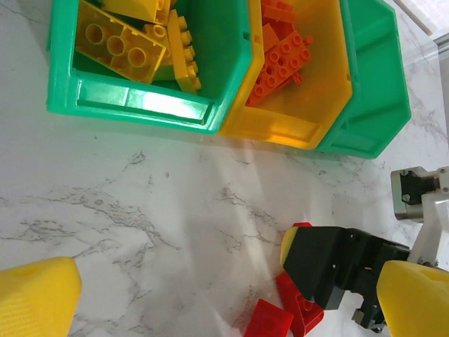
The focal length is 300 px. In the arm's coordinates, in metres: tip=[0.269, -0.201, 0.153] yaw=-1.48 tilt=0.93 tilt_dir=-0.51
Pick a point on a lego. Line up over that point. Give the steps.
Lego: pixel (113, 43)
Going straight down, the gripper lands at: (107, 257)
Offset right in the image ≈ -0.017 m (measured parallel to the ground, though from here the point appears right of the landing spot)
Offset up in the image ≈ 0.144 m
Image right, in the arm's axes = (cos(yaw), sin(yaw)) = (cos(-1.48), sin(-1.48)) = (0.091, -0.996)
Image up, in the arm's axes = (-sin(yaw), cos(yaw)) = (0.996, 0.091)
Move = offset right * image right + offset up * image up = -0.017 * (0.091, -0.996) + 0.144 * (0.996, 0.091) = (0.142, 0.030) m
New position = tip + move = (0.269, -0.201) + (0.142, 0.030) = (0.411, -0.171) m
Distance to move = sqrt(0.142^2 + 0.030^2) = 0.145 m
Lined up before moving (within 0.02 m)? 0.145 >= 0.02, so no
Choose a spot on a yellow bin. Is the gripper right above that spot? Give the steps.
Yellow bin: pixel (290, 126)
Going straight down, the gripper lands at: (107, 257)
Offset right in the image ≈ 0.141 m
Offset up in the image ≈ 0.118 m
Image right, in the arm's axes = (cos(yaw), sin(yaw)) = (cos(-1.48), sin(-1.48)) = (0.091, -0.996)
Image up, in the arm's axes = (-sin(yaw), cos(yaw)) = (0.996, 0.091)
Move = offset right * image right + offset up * image up = 0.141 * (0.091, -0.996) + 0.118 * (0.996, 0.091) = (0.130, -0.130) m
New position = tip + move = (0.269, -0.201) + (0.130, -0.130) = (0.399, -0.331) m
Distance to move = sqrt(0.130^2 + (-0.130)^2) = 0.184 m
Lined up (within 0.02 m)? 0.184 >= 0.02, so no
